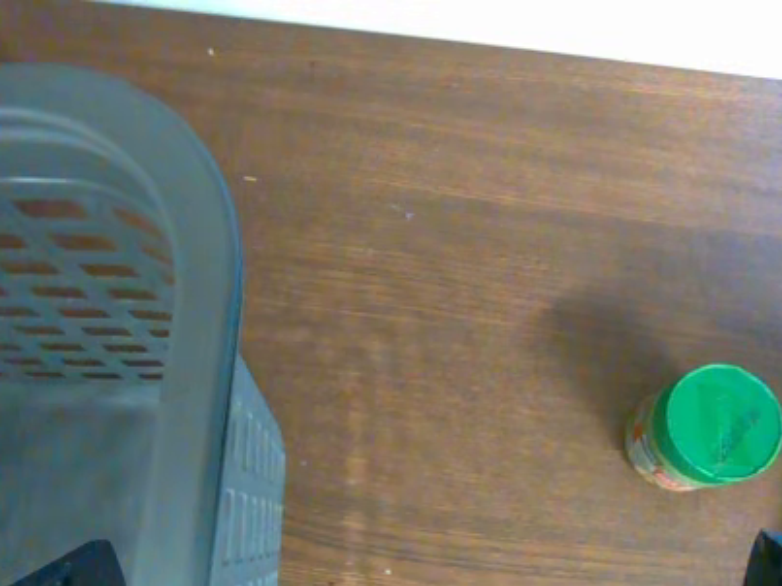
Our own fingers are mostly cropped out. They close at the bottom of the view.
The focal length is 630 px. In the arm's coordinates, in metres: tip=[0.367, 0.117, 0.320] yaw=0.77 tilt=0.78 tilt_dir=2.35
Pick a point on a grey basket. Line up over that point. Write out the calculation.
Grey basket: pixel (45, 420)
Going straight down, the gripper lands at: (438, 562)
Offset right in the picture ≈ -0.261 m
Offset up in the picture ≈ 0.086 m
Picture right, in the arm's axes = (cos(yaw), sin(yaw)) = (cos(0.77), sin(0.77)) = (0.718, 0.696)
Picture up, in the arm's axes = (-sin(yaw), cos(yaw)) = (-0.696, 0.718)
Move = offset right × picture right + offset up × picture up = -0.261 × (0.718, 0.696) + 0.086 × (-0.696, 0.718) = (-0.247, -0.120) m
Goal = tip + move = (0.367, 0.117) + (-0.247, -0.120) = (0.120, -0.003) m
Length of the move = √((-0.247)² + (-0.120)²) = 0.275 m
Lined up before the move (within 0.02 m)? 0.275 ≥ 0.02, so no
